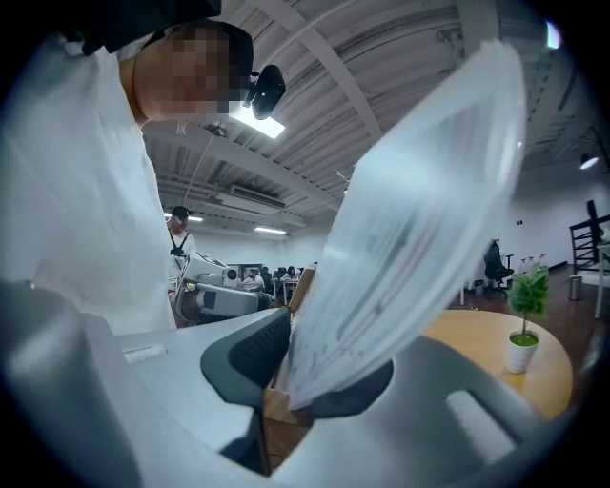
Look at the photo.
is pixel (217, 173) closer than 2 m to the camera
A: No
B: Yes
-> A: No
is pixel (200, 155) closer than 1.3 m to the camera
A: Yes
B: No
-> B: No
is pixel (298, 253) closer than 11 m to the camera
A: No
B: Yes
-> B: Yes
